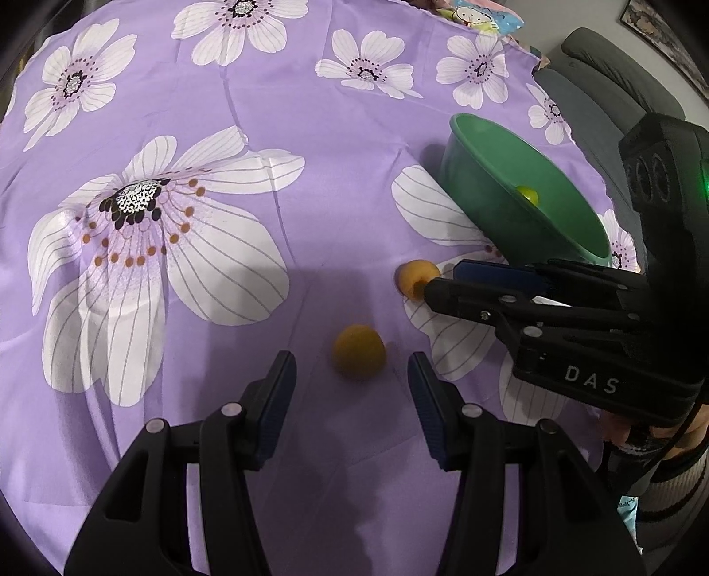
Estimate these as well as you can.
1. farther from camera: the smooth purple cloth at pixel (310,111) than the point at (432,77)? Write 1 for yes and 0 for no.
0
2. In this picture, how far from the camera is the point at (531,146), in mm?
250 mm.
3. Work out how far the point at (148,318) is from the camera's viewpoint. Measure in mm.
117 mm.
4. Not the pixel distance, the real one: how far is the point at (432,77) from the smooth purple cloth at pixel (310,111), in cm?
44.1 cm.
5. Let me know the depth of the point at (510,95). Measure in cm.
50.1 cm.
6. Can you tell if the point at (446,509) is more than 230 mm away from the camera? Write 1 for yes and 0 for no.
0
